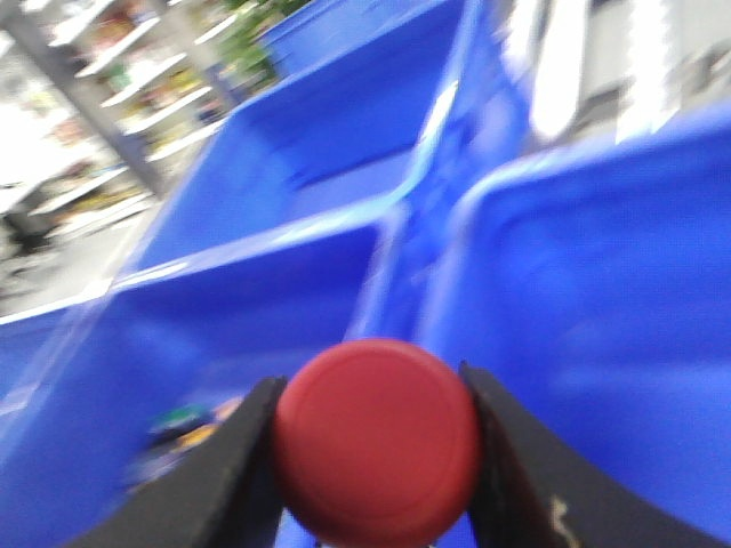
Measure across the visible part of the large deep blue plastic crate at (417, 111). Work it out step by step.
Real span ≈ 48.9 cm
Opposite edges: (132, 267), (505, 74)
Span in the image = sqrt((505 - 132)^2 + (267 - 74)^2) = 420 px
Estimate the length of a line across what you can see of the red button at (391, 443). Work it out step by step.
Real span ≈ 3.5 cm
Opposite edges: (273, 443), (479, 443)
Span in the image = 479 - 273 = 206 px
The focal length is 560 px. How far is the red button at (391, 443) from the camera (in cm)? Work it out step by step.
Distance from the camera = focal length * real span / span in the image = 560 * 3.5 / 206 = 9.5 cm
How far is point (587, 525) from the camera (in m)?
0.06
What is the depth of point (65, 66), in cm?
120.7
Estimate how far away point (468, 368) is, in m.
0.11
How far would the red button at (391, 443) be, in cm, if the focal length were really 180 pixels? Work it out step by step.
Distance from the camera = focal length * real span / span in the image = 180 * 3.5 / 206 = 3.1 cm
